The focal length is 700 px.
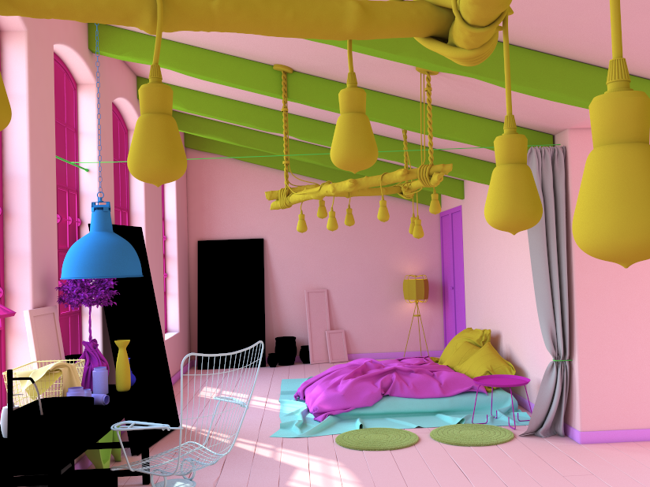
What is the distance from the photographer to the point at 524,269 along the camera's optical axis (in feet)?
25.9

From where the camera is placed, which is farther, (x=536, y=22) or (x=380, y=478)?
(x=380, y=478)

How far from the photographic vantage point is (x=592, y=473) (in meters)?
5.56

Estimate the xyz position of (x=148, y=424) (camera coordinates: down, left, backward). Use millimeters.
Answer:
(1112, 1082, -4320)

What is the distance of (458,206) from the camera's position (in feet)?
36.1

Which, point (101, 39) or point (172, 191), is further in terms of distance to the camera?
point (172, 191)

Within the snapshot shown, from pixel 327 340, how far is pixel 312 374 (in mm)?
1302

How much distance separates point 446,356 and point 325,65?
4.59 m

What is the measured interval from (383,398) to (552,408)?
6.46ft

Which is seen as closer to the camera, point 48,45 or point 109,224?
point 109,224

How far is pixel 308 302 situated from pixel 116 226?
5.50 meters

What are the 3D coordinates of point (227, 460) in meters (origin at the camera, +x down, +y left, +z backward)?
(1.95, 0.87, -6.29)

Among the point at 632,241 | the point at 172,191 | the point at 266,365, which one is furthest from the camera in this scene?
the point at 266,365

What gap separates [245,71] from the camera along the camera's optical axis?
673 cm

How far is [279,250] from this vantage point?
12388 millimetres

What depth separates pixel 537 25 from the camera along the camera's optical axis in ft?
14.3

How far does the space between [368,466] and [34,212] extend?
11.1 feet

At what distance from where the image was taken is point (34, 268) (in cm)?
518

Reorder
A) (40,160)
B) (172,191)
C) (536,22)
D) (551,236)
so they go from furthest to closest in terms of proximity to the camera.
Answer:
(172,191) → (551,236) → (40,160) → (536,22)

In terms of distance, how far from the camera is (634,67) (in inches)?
184

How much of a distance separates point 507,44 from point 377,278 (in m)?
11.2

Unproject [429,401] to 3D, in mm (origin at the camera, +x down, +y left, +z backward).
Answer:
(1773, -1172, -7825)

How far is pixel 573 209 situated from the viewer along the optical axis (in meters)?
6.48
